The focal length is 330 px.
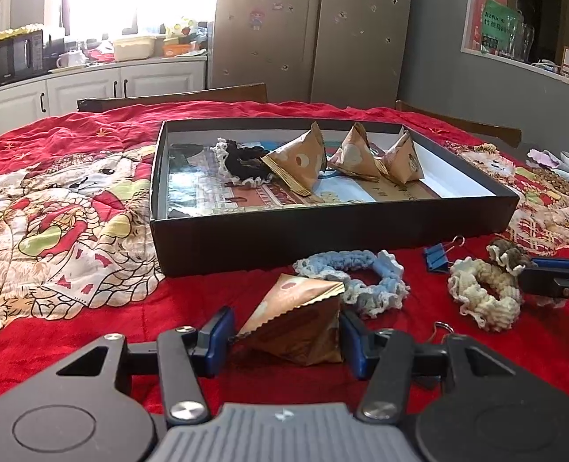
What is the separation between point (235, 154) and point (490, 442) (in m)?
0.271

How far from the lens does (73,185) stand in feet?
0.911

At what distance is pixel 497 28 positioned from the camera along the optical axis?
907 millimetres

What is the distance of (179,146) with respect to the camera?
0.345 metres

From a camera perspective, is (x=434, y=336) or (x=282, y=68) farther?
(x=282, y=68)

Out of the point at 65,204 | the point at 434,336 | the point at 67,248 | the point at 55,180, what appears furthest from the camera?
the point at 55,180

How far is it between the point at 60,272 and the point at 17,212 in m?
0.122

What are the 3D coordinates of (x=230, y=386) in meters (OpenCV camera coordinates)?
(-0.024, 0.070, 0.135)

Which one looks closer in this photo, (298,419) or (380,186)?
(298,419)

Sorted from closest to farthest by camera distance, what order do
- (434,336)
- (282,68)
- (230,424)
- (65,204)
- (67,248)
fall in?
(230,424)
(434,336)
(67,248)
(65,204)
(282,68)

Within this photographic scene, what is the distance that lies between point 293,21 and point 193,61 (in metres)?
0.590

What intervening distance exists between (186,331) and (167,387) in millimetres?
41

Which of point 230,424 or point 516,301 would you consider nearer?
point 230,424

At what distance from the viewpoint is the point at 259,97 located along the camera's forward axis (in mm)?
744

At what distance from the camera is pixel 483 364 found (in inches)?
3.00

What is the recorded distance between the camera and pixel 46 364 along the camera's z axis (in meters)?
0.123

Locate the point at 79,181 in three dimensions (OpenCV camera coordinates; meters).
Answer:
(-0.208, -0.051, 0.286)

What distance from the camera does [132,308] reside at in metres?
0.166

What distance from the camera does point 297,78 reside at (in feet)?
4.397

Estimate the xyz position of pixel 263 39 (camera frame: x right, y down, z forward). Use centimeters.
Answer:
(-9.0, -80.5, 121.3)

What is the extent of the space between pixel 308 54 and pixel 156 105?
3.306 ft

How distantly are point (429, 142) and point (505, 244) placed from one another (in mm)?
217

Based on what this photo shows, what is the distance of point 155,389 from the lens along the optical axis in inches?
4.94
